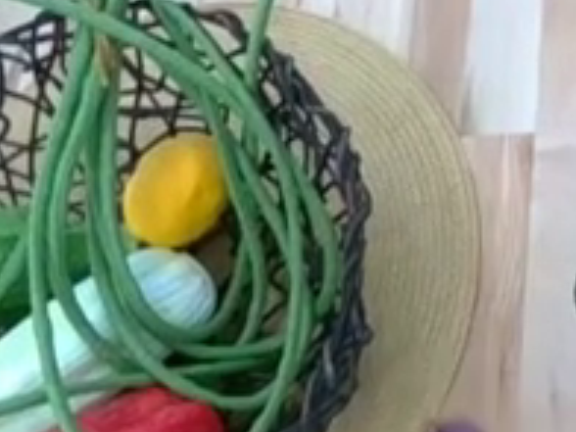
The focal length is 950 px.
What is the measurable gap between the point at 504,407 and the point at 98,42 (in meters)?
0.263

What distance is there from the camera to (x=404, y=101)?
569 mm

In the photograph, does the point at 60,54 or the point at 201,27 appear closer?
the point at 201,27

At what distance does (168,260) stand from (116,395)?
0.078 m

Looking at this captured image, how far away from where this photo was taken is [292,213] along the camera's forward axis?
0.473 meters

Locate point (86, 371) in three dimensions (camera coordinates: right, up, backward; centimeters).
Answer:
(-9.4, -7.6, -47.9)

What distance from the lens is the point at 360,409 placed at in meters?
0.498

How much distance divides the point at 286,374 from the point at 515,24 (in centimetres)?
25.7

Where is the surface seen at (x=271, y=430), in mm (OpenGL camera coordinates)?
(-7, -104, -465)

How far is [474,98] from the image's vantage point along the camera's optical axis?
554 millimetres

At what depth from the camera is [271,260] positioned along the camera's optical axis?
1.751 feet

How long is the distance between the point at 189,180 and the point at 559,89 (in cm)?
21.1

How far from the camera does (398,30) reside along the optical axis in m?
0.595

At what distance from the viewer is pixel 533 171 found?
51.8 cm

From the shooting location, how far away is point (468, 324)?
1.620ft

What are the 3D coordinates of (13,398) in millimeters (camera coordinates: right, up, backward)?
(-122, -84, -460)

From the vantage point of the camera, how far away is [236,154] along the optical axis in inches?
19.86

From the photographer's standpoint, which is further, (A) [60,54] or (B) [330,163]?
(A) [60,54]

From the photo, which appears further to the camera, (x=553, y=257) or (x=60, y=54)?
(x=60, y=54)

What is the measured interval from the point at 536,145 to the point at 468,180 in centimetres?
4.3

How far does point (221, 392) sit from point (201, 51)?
0.172m
